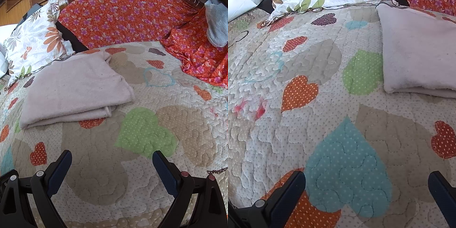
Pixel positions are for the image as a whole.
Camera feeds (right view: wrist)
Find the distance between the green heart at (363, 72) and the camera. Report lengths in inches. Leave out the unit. 7.6
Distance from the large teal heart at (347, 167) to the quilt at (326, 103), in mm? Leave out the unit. 80
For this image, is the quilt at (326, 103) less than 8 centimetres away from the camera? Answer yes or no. No.
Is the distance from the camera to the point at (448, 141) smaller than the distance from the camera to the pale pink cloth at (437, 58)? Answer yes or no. Yes.
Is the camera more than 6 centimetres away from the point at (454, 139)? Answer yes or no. Yes.
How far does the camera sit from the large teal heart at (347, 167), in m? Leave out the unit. 0.129
